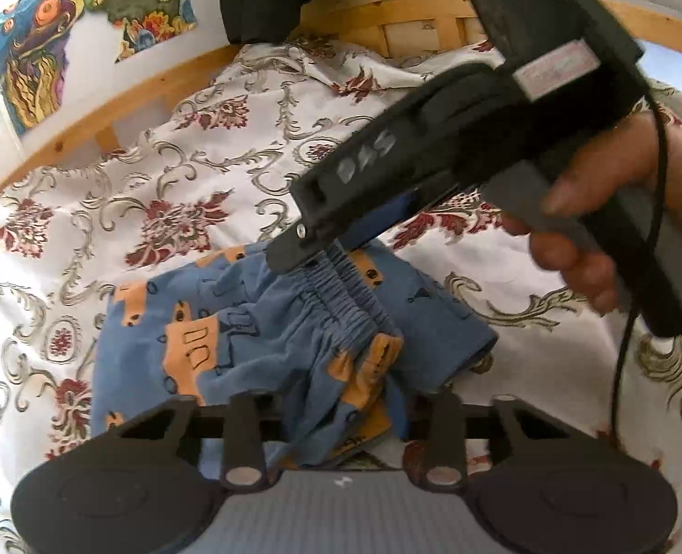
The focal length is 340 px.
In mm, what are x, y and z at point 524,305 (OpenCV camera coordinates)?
(113, 17, 188)

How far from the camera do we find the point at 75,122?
520mm

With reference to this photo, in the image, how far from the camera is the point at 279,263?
0.14 metres

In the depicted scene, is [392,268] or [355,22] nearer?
[392,268]

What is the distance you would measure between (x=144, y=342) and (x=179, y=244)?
0.19m

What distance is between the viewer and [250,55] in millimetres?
593

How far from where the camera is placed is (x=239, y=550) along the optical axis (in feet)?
0.13

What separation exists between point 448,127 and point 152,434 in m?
0.12

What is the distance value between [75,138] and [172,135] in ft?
1.09

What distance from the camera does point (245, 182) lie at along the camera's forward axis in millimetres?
392

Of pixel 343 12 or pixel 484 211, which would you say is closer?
pixel 484 211

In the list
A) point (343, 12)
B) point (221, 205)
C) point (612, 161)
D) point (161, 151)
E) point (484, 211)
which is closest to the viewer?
point (612, 161)

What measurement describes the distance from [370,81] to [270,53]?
278 millimetres

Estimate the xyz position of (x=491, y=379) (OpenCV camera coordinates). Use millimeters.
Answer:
(79, 53, 160)

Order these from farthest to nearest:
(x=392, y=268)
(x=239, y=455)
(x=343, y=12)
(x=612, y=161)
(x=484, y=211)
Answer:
(x=343, y=12) > (x=484, y=211) > (x=392, y=268) > (x=612, y=161) > (x=239, y=455)

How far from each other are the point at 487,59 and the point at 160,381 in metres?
0.47

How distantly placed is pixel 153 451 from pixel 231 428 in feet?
0.07

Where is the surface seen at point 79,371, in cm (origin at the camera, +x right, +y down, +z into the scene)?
(-23.7, 8.2, 23.2)

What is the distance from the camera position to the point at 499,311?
0.19m

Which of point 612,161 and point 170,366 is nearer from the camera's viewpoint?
point 612,161

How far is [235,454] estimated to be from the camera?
62 millimetres

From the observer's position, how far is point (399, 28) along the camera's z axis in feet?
1.80

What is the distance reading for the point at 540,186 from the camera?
0.12 m
